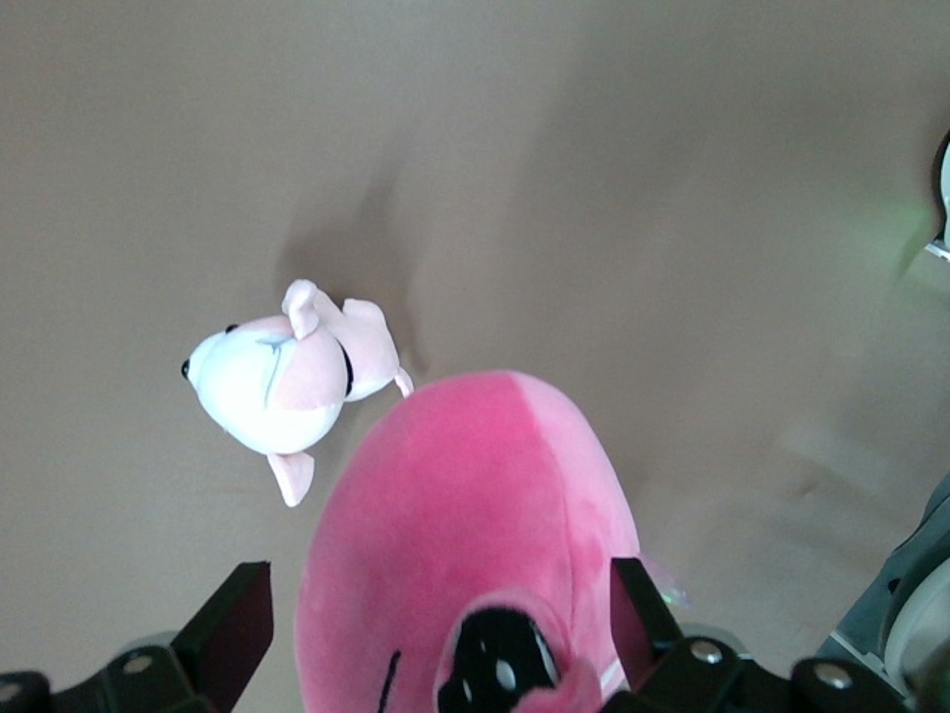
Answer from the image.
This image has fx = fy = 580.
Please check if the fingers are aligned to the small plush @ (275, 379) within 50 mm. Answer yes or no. no
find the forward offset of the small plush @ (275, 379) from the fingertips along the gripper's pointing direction 9.3 in more.
